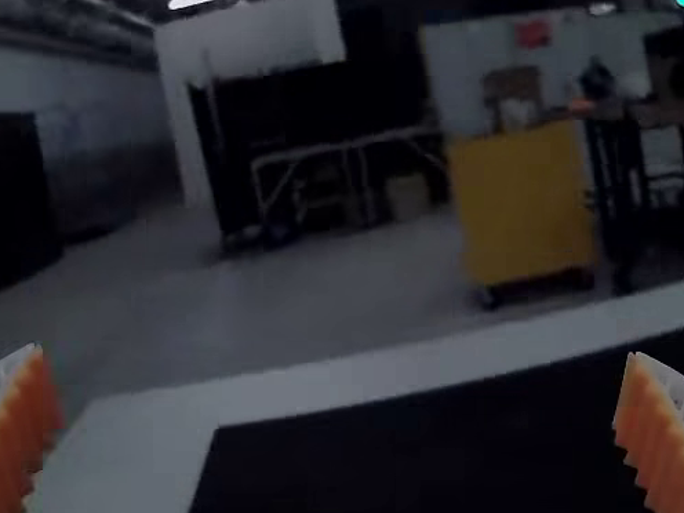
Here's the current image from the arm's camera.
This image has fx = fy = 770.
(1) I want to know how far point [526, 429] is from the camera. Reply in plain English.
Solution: Close to 2.5 feet.
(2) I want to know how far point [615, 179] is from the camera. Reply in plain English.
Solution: Close to 13.5 feet.
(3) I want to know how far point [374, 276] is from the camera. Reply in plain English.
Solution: Close to 16.3 feet.
